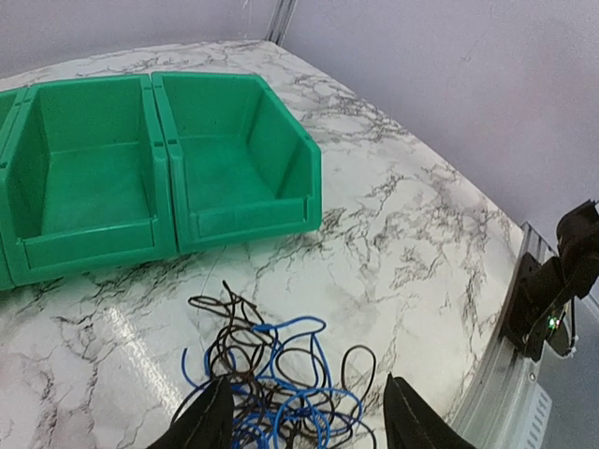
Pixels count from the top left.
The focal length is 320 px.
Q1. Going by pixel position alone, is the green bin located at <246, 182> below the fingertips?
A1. No.

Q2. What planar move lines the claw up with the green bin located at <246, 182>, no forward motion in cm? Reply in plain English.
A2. The alignment correction needed for the green bin located at <246, 182> in the gripper's frame is 6.0 cm left and 0.2 cm up.

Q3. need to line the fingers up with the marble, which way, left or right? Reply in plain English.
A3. The side of the gripper that the marble is on is the right.

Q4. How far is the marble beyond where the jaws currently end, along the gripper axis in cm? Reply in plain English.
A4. In the pointing direction, the distance still to close between the jaws and the marble is 20.3 cm.

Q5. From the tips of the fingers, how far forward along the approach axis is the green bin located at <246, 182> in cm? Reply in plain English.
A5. Looking down the gripper's axis, the fingertips are behind the green bin located at <246, 182> by 23.9 cm.

